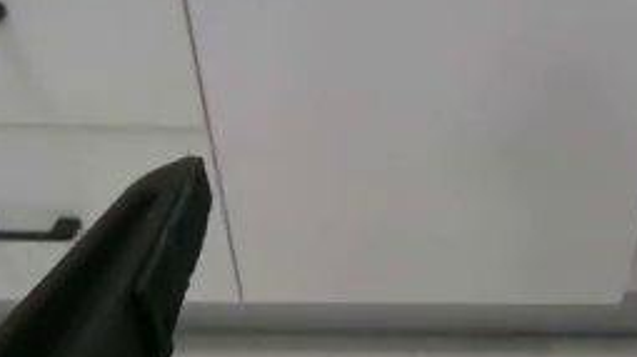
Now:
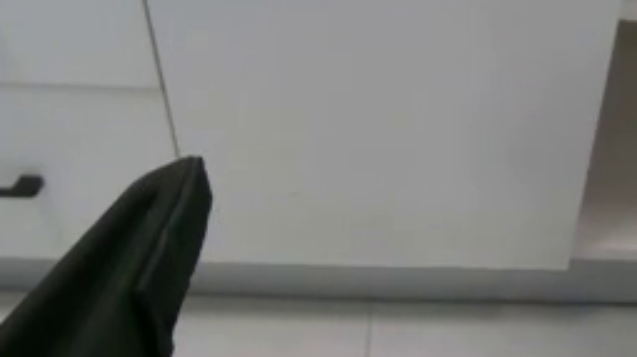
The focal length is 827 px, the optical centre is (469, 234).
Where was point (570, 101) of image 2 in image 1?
[634, 134]
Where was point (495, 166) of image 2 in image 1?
[553, 201]
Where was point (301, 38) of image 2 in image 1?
[354, 75]
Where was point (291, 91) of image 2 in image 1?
[342, 128]
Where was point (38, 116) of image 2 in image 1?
[78, 157]
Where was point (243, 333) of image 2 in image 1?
out of view
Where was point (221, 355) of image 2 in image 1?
out of view
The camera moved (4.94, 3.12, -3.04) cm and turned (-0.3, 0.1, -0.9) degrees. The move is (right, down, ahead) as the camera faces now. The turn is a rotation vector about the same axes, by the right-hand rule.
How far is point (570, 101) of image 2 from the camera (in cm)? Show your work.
Match in image 1: (634, 134)
Lens distortion: small
With the camera's turn undone = (634, 134) rotated by (0.3, -0.1, 0.9) degrees = (634, 132)
Parallax in x = 634 - 570 = 64 px
Pixels from centre = 634 - 469 = 165 px
Depth = (focal length * move right - pixels from centre * move ahead) / parallax = (827 * 4.94 - 165 * (-3.04)) / 64 = (4085.38 - (-501.6)) / 64 = 4586.98 / 64 = 71.7 cm
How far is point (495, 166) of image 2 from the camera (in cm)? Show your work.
Match in image 1: (553, 201)
Lens distortion: small
With the camera's turn undone = (553, 201) rotated by (0.3, -0.1, 0.9) degrees = (552, 198)
Parallax in x = 552 - 495 = 57 px
Pixels from centre = 552 - 469 = 83 px
Depth = (focal length * move right - pixels from centre * move ahead) / parallax = (827 * 4.94 - 83 * (-3.04)) / 57 = (4085.38 - (-252.32)) / 57 = 4337.7 / 57 = 76.1 cm
